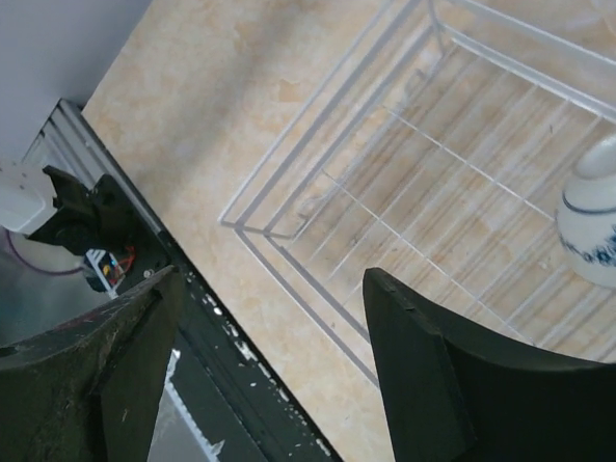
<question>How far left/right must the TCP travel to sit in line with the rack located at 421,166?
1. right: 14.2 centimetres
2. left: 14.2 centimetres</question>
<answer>1. right: 14.2 centimetres</answer>
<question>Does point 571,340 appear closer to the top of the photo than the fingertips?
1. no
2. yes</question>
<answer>1. no</answer>
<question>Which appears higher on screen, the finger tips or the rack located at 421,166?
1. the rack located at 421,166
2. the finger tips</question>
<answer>1. the rack located at 421,166</answer>
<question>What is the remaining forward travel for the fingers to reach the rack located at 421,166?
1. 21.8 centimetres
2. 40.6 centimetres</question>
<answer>1. 21.8 centimetres</answer>
